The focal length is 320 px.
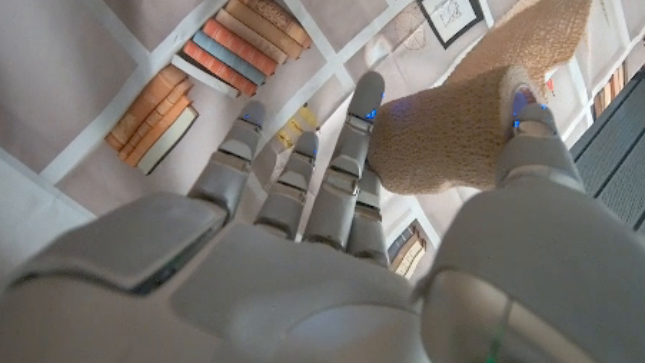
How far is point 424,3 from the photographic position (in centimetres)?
51.3

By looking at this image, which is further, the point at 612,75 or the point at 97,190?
the point at 612,75

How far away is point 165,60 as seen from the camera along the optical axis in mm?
389

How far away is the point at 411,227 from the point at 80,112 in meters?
0.508

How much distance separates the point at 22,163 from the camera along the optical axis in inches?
14.48

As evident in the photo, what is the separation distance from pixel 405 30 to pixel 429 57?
2.45 inches

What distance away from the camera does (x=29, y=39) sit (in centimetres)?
35.3

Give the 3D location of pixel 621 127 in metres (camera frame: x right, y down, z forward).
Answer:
(1.573, -0.260, 1.525)

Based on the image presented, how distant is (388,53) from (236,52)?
223mm

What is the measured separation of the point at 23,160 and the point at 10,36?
0.117 m

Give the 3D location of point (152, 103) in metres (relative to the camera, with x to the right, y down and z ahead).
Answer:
(-0.198, -0.085, 0.391)

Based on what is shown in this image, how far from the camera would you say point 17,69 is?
354 mm

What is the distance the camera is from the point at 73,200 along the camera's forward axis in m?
0.394

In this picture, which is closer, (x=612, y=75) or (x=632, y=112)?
(x=612, y=75)

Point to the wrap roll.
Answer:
(451,136)

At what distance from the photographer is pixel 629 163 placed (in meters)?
1.357

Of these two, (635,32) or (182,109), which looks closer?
(182,109)

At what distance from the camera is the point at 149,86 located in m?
0.385
